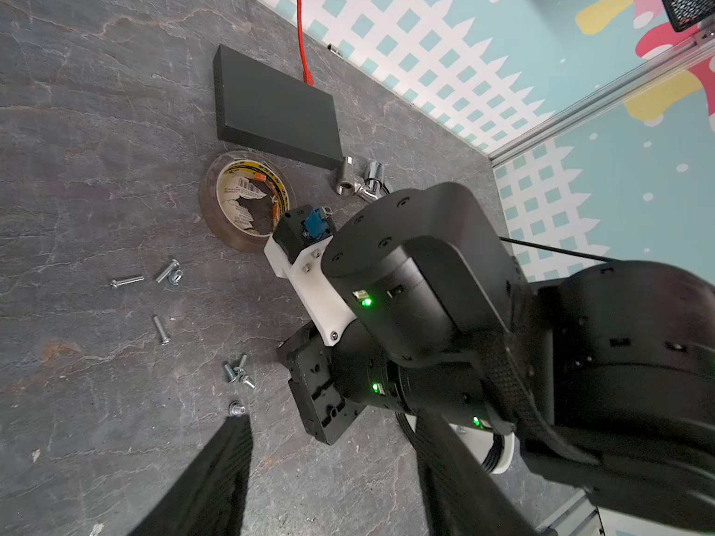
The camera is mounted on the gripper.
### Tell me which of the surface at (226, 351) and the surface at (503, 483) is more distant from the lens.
The surface at (503, 483).

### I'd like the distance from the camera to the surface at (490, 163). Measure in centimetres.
83.8 cm.

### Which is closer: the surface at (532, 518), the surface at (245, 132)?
The surface at (245, 132).

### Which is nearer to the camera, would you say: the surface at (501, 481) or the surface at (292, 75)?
The surface at (292, 75).

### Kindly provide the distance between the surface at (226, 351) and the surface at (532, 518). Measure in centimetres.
54.5 cm.

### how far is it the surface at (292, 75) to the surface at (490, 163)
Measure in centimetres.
59.6 cm.

